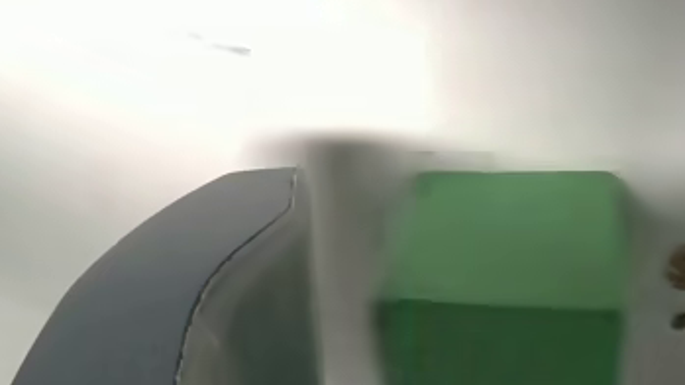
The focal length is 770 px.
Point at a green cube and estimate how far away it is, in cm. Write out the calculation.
Location: (499, 303)
Edges: (378, 306), (622, 325)
Span in pixels = sqrt((622 - 378)^2 + (325 - 306)^2) = 245 px
Real span: about 3.7 cm
Depth = focal length * real span / span in pixels = 770 * 3.7 / 245 = 11.6 cm
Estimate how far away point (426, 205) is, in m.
0.143
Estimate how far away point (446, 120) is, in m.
0.146
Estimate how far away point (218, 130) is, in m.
0.163
